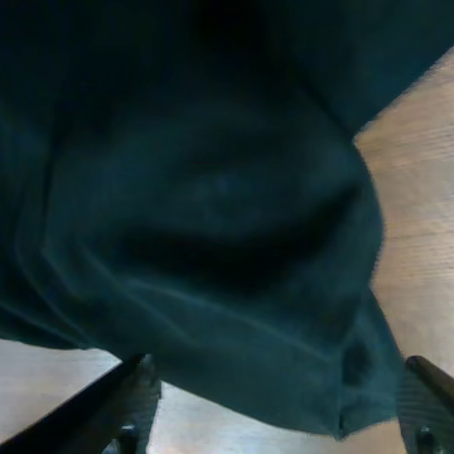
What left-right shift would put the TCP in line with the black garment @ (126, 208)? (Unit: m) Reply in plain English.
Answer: The horizontal offset in the image from the tool tip to the black garment is 0.066 meters to the left.
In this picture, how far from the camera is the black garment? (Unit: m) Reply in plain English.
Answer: In camera coordinates, the black garment has a depth of 0.178 meters.
